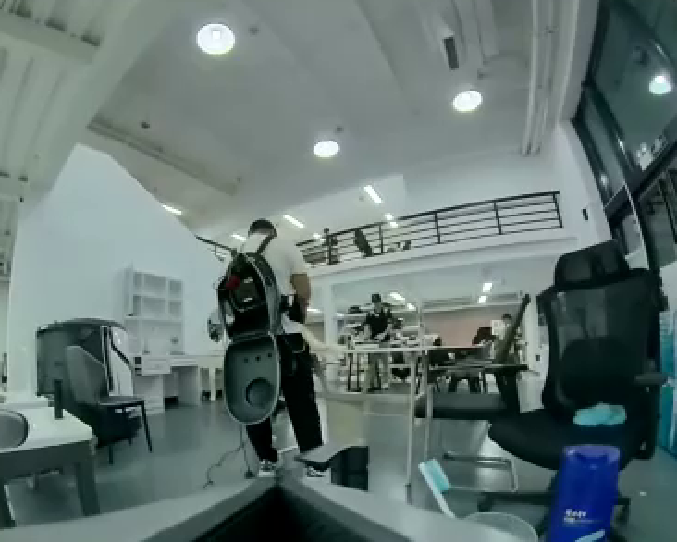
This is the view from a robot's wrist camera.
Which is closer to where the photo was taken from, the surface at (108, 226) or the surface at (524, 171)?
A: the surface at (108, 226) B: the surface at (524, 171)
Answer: A
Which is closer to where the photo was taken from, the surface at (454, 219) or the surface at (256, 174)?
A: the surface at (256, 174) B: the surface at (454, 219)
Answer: B
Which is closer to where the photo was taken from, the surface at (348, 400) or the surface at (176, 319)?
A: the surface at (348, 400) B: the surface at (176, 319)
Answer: A
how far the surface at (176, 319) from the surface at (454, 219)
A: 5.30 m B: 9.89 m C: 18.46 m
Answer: A
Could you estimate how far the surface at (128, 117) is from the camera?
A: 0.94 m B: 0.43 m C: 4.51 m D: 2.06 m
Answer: C
